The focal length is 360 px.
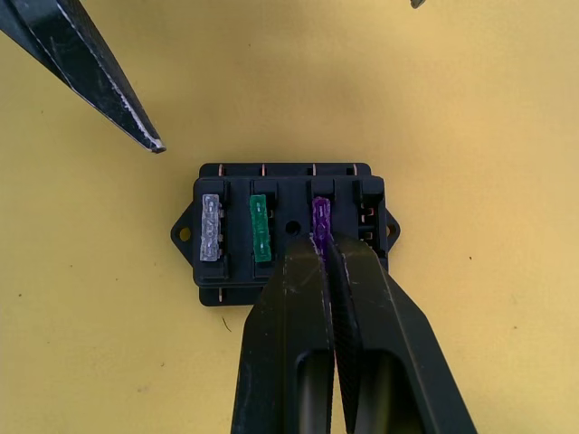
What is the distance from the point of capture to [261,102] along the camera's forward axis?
14.3cm

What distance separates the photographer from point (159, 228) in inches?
5.21

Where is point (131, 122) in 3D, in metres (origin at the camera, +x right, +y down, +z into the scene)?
(-0.037, -0.022, 0.083)

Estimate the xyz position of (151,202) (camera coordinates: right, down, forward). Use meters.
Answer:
(-0.051, -0.005, 0.133)

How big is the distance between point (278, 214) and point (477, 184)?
8.5 centimetres

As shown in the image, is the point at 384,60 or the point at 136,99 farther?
the point at 384,60

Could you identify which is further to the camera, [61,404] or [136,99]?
[61,404]

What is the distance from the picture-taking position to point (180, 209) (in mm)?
134

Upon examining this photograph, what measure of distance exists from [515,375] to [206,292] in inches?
4.78

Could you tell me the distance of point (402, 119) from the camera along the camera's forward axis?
146mm

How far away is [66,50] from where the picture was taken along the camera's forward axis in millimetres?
76

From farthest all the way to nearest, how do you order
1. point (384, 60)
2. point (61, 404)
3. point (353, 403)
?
point (384, 60)
point (61, 404)
point (353, 403)

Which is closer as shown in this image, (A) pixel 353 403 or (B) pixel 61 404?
(A) pixel 353 403

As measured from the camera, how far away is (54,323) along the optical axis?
0.409ft

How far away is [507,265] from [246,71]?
0.131 metres

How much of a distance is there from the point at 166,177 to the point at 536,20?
0.176m

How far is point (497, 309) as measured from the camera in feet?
0.453

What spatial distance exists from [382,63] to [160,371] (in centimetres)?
14.9

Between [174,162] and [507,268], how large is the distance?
0.138 meters

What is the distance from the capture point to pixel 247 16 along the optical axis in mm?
147

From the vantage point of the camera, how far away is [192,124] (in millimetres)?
139

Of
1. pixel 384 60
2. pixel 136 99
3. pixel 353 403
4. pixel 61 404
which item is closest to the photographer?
pixel 353 403

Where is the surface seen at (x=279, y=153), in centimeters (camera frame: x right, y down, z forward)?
(-0.4, -2.5, 14.1)
